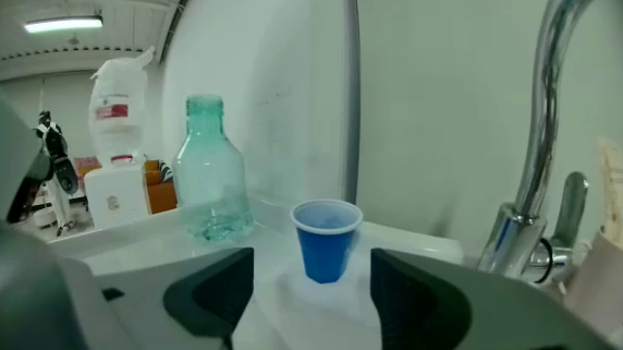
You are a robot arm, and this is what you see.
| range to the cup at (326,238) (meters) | 0.142 |
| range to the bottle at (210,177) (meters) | 0.229 |
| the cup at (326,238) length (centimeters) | 8.8 |
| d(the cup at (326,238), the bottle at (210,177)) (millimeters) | 193 |
